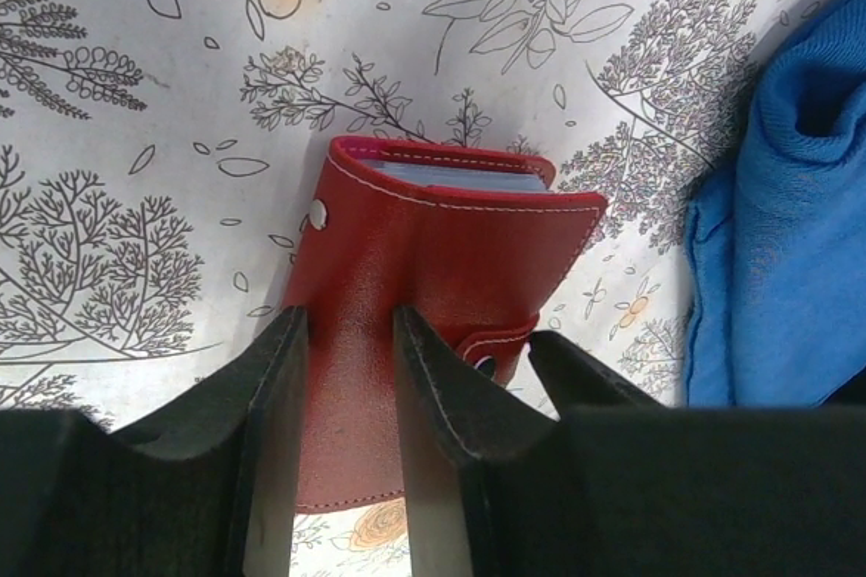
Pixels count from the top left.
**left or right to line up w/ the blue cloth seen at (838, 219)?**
right

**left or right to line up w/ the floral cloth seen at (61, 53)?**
left

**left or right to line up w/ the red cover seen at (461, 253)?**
right

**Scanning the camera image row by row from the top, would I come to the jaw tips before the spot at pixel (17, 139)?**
no

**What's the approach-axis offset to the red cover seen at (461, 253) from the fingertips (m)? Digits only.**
0.006

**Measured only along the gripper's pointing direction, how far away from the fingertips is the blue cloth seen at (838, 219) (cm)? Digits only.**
6.2

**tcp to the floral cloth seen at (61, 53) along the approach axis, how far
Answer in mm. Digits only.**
10

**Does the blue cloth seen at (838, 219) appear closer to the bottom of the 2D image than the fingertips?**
no

